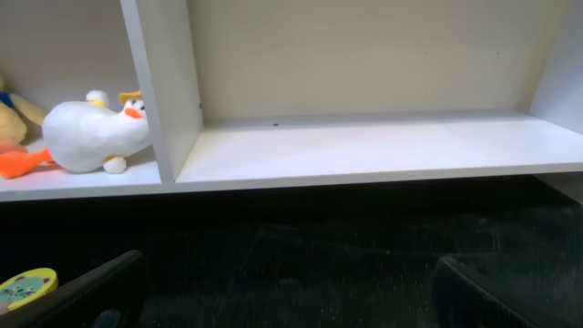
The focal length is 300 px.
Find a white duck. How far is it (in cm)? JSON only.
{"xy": [91, 135], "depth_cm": 30.1}
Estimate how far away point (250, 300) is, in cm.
28.5
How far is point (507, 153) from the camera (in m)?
0.36
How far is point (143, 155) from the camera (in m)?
0.36
